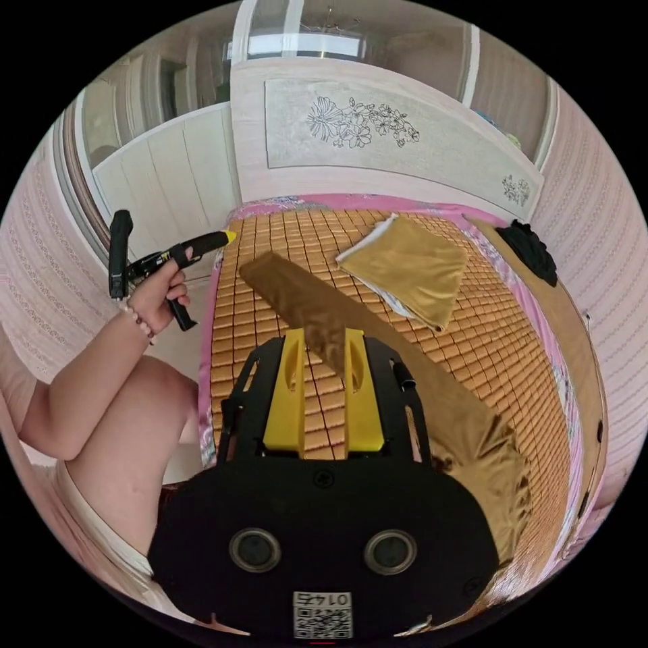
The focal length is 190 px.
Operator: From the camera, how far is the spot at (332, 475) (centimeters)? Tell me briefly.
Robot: The spot at (332, 475) appears at a camera distance of 4.4cm.
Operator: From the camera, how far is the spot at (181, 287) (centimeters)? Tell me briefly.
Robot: The spot at (181, 287) appears at a camera distance of 22.7cm.
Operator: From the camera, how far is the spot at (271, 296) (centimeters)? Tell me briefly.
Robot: The spot at (271, 296) appears at a camera distance of 33.3cm.
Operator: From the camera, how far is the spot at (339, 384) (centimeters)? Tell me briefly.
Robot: The spot at (339, 384) appears at a camera distance of 26.7cm.
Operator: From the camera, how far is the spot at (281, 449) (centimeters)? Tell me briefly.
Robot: The spot at (281, 449) appears at a camera distance of 5.7cm.
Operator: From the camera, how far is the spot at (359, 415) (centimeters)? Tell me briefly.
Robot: The spot at (359, 415) appears at a camera distance of 6.7cm.
